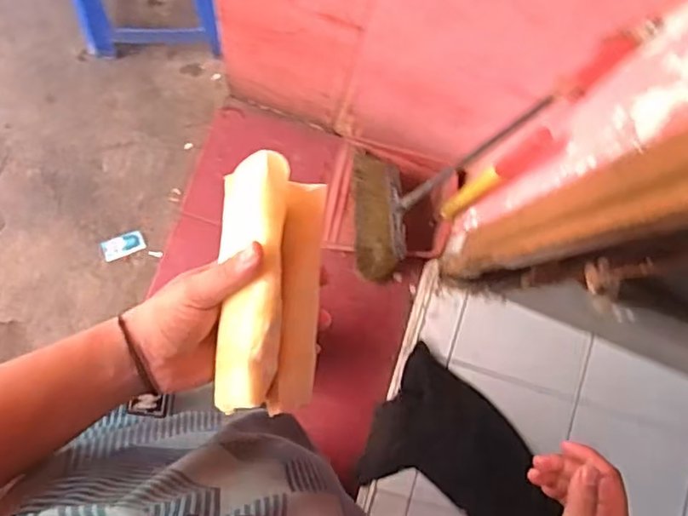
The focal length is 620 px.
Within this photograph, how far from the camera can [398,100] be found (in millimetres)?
1213

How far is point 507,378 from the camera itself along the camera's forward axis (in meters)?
1.395

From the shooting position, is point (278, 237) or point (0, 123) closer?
point (278, 237)

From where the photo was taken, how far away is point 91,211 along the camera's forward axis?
1475mm

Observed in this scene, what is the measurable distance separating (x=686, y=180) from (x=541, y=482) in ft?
1.055

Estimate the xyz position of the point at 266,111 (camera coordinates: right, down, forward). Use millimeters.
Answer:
(-182, -343, 1451)

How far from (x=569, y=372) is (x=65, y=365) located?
3.996ft

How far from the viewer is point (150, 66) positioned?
1521 millimetres

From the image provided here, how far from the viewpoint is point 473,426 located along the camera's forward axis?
4.250 ft

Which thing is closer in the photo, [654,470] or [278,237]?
[278,237]

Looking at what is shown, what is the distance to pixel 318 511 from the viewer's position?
14.26 inches

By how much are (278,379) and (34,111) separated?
4.365ft

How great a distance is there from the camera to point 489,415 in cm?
128.5

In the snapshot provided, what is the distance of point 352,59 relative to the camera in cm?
109.6

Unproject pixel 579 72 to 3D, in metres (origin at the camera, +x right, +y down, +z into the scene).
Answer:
(0.329, -0.259, 0.866)

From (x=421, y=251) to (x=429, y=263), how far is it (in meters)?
0.047

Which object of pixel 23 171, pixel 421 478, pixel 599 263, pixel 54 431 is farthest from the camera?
pixel 23 171

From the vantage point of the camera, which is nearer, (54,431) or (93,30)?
(54,431)

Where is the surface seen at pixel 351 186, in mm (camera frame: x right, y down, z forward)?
(17, -168, 1447)

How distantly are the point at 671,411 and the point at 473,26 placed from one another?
102.8 centimetres

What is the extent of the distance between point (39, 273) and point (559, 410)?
1.233 meters

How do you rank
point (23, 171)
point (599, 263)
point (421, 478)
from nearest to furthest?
1. point (599, 263)
2. point (421, 478)
3. point (23, 171)

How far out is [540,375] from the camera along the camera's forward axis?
139.4 cm
